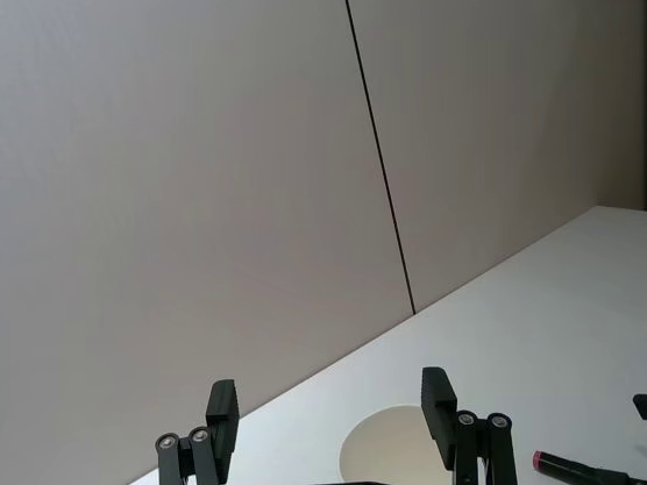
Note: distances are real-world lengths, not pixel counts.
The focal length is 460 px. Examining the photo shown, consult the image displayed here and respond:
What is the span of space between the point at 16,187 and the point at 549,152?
28.19 inches

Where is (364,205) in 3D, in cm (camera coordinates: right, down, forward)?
(5.1, -4.7, 57.6)

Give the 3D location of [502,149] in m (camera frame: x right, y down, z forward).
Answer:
(0.261, -0.136, 0.674)

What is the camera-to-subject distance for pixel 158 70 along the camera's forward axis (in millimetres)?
432

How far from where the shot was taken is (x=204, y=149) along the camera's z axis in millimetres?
466

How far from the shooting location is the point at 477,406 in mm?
462

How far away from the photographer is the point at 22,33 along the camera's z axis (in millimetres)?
373

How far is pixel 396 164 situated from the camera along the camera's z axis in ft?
1.928

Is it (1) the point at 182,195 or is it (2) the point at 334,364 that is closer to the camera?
(1) the point at 182,195

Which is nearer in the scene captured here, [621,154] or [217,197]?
[217,197]

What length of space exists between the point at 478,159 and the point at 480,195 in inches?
2.07

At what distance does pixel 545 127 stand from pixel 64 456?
763mm

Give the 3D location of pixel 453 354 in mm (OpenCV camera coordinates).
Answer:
(153, 132, 547)

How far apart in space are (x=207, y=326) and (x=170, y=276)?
0.236 ft

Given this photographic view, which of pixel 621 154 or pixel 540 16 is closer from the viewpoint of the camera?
pixel 540 16

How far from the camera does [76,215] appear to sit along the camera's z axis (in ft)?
1.372

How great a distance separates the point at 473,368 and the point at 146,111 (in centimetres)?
43.8

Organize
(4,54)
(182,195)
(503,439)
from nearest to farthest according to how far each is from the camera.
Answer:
(503,439) < (4,54) < (182,195)

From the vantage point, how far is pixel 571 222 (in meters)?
0.794

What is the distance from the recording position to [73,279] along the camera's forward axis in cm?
42.6

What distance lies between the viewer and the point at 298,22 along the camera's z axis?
1.611ft

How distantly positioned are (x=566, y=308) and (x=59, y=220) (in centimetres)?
58.5

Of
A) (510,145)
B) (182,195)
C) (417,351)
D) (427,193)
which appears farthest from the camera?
(510,145)
